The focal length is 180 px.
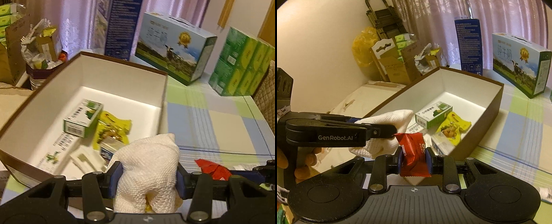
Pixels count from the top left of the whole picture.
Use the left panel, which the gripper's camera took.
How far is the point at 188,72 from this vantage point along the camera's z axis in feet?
1.940

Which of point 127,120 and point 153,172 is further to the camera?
point 127,120

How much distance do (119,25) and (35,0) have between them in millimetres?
1440

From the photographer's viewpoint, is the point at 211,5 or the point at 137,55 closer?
the point at 137,55

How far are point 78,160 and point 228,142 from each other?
0.394m

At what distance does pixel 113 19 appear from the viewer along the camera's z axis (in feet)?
1.454

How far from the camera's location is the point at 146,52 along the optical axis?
0.675 m

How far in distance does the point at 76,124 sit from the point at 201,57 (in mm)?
448

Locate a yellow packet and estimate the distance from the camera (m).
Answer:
[112, 131], 0.384 m

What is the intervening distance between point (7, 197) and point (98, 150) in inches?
8.61

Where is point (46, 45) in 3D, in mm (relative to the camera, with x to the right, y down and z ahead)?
(-561, -411, 924)

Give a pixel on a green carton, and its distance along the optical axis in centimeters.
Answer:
(83, 120), 34.2 centimeters

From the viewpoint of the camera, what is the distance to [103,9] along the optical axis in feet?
1.606

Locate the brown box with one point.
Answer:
(162, 96)

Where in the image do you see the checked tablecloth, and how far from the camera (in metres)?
[219,124], 0.499 metres

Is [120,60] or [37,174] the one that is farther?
[120,60]

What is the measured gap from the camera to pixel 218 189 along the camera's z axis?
84mm

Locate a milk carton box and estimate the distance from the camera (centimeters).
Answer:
(173, 52), 59.4 centimeters

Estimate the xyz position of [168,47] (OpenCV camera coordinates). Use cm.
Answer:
(10.7, -23.4, 60.1)

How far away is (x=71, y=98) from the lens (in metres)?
0.458

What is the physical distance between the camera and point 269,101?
0.729m

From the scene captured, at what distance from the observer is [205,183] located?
3.26 inches
